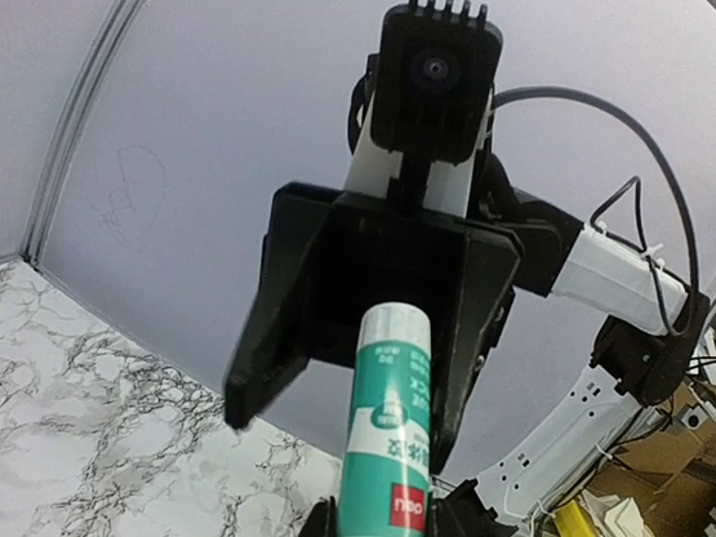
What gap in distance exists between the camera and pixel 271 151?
571 millimetres

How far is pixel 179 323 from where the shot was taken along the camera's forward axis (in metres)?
0.636

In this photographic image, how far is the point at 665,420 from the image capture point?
23.57 inches

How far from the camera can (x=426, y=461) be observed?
3.37 inches

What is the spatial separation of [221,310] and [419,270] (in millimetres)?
522

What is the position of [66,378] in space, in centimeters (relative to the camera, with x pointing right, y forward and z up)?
(-35.5, 43.6, -12.7)

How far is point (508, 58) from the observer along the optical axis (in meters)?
0.514

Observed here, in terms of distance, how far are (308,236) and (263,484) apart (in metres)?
0.441

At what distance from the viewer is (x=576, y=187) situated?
0.543 m

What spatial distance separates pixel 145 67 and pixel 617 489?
2.666 m

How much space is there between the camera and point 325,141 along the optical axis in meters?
0.562

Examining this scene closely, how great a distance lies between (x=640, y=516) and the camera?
698mm

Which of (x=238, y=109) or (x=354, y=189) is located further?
(x=238, y=109)

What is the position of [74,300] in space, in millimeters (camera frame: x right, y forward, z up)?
(-440, 577, -43)

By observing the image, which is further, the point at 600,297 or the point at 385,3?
the point at 385,3

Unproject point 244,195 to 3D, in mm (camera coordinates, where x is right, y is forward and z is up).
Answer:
(-157, 587, 102)

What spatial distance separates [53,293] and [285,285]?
0.616m

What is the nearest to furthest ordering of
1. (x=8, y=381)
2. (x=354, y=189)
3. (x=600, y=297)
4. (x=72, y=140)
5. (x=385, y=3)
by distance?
(x=354, y=189) < (x=600, y=297) < (x=8, y=381) < (x=385, y=3) < (x=72, y=140)

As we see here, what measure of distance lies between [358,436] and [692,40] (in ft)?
2.449

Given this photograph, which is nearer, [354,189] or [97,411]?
[354,189]

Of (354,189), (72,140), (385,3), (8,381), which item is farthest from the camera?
(72,140)

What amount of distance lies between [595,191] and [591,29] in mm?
236

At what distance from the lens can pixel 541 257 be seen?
0.814ft
